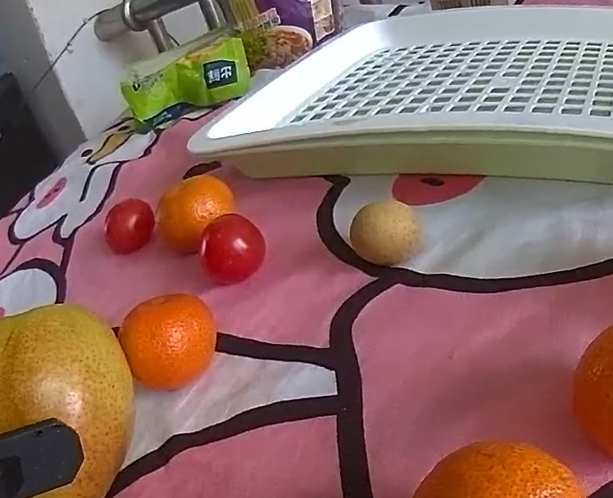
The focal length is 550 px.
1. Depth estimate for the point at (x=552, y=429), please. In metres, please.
0.130 metres
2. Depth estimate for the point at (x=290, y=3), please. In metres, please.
0.468 metres
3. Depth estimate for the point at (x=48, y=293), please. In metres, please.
0.312 metres
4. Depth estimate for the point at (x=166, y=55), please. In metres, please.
0.533 metres
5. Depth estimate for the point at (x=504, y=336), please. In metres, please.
0.162 metres
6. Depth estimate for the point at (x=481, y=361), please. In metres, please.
0.157 metres
